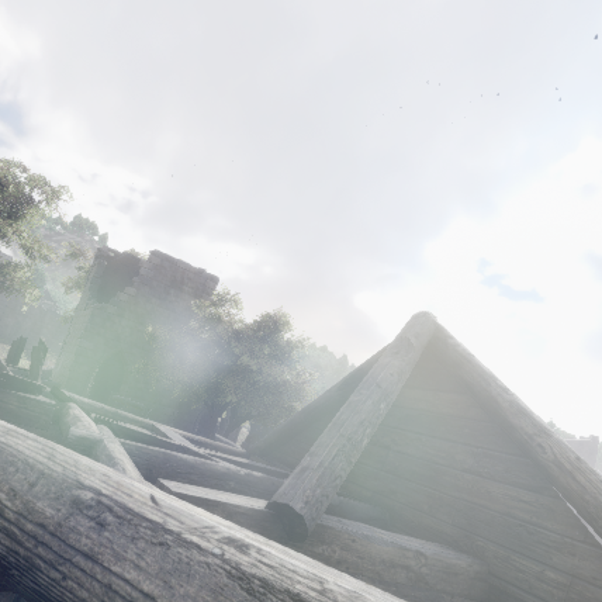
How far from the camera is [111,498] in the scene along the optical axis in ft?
3.95

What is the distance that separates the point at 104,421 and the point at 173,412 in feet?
59.3

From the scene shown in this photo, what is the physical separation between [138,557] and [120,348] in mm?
23269

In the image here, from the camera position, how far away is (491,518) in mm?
5520

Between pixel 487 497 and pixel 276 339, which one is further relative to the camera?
pixel 276 339

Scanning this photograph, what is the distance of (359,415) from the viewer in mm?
4945

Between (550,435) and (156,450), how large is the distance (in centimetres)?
458

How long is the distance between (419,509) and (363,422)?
7.94 feet

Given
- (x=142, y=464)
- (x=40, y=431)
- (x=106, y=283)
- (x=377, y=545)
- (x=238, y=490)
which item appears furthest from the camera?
(x=106, y=283)

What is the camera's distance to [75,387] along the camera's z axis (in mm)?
21027

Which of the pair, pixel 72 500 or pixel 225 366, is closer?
pixel 72 500

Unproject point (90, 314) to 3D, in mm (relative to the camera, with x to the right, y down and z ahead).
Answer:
(-10626, 783, 21809)

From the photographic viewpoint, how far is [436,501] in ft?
20.3

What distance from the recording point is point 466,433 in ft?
20.8

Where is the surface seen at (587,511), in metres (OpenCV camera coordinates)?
(2.90, 2.18, 4.71)

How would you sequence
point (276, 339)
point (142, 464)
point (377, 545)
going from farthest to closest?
point (276, 339)
point (142, 464)
point (377, 545)

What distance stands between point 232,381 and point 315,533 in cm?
1388

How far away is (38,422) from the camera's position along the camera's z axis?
20.5 ft

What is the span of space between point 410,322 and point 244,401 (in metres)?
11.5

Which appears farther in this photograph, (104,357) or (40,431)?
(104,357)

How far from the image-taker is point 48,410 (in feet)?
20.8

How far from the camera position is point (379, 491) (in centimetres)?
707

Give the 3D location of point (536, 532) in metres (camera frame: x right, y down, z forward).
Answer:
(2.60, 2.61, 5.07)
